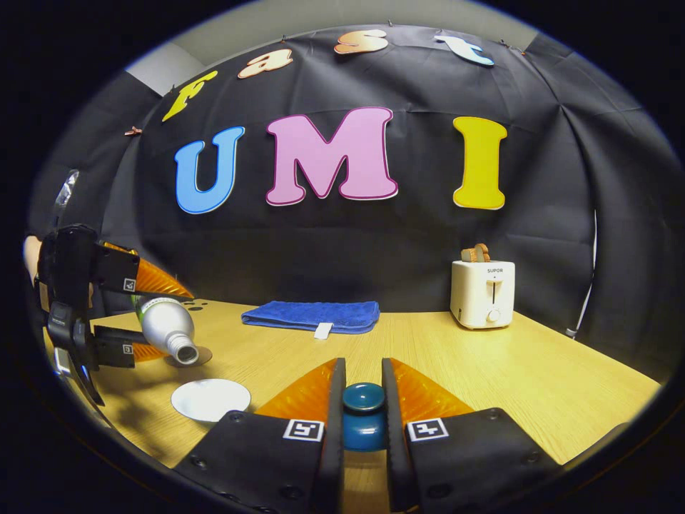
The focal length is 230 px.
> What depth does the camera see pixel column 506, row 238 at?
approx. 0.537 metres
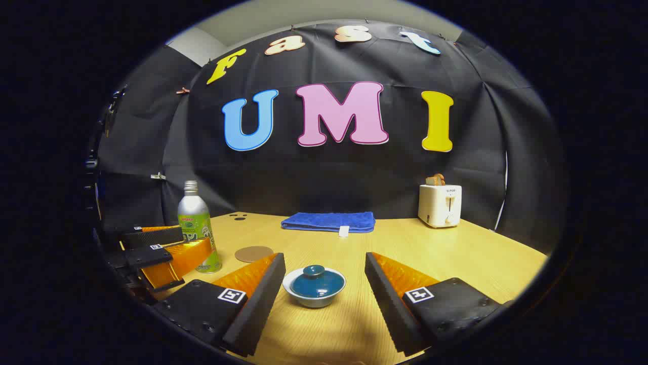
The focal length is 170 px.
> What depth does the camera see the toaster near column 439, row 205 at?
approx. 0.458 metres
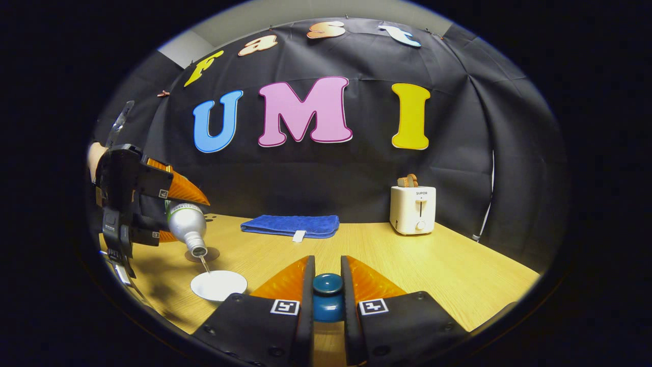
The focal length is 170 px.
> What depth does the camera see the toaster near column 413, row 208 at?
approx. 0.437 metres
